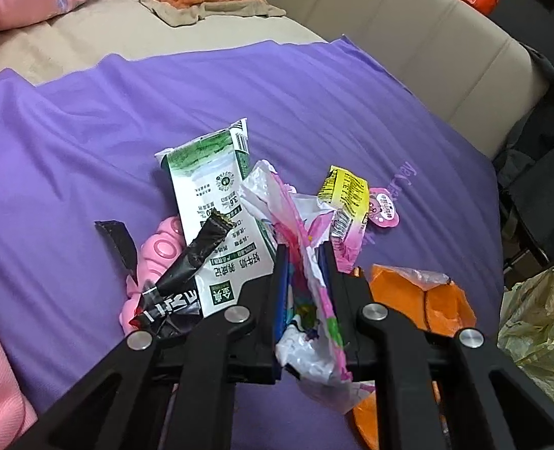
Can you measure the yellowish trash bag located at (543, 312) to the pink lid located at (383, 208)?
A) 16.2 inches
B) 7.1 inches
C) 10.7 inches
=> C)
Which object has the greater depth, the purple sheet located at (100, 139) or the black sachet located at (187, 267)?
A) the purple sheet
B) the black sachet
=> A)
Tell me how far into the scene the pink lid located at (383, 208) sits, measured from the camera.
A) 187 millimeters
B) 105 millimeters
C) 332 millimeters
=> C)
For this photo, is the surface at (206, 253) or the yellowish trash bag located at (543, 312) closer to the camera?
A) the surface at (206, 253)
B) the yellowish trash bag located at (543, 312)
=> A)
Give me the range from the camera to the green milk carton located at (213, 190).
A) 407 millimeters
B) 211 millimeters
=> B)
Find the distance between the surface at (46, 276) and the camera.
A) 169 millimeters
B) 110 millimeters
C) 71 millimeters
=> A)
